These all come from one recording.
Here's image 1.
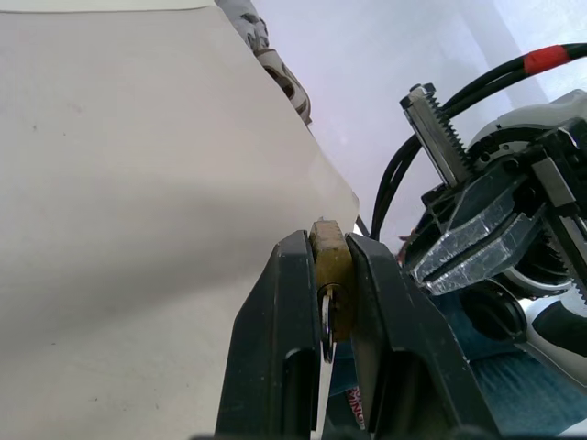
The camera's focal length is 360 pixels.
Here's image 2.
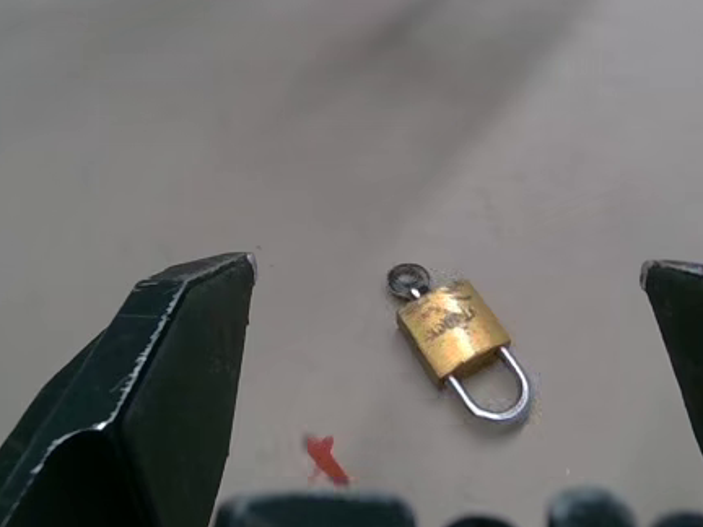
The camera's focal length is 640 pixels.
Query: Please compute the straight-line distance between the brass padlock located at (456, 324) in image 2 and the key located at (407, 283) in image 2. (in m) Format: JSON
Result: {"answer_m": 0.019}
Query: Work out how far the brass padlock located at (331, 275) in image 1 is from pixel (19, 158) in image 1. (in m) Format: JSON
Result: {"answer_m": 0.199}
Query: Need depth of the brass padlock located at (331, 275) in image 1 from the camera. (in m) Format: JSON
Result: {"answer_m": 0.084}
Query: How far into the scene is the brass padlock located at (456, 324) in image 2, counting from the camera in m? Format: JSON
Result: {"answer_m": 0.162}
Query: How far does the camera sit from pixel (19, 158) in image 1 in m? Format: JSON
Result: {"answer_m": 0.195}
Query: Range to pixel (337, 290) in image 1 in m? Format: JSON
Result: {"answer_m": 0.084}
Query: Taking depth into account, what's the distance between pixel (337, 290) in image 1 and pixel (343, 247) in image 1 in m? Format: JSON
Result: {"answer_m": 0.011}
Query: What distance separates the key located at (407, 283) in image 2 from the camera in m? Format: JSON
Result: {"answer_m": 0.173}
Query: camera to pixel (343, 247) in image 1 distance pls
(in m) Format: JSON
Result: {"answer_m": 0.088}
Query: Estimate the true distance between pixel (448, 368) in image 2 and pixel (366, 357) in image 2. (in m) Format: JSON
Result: {"answer_m": 0.021}
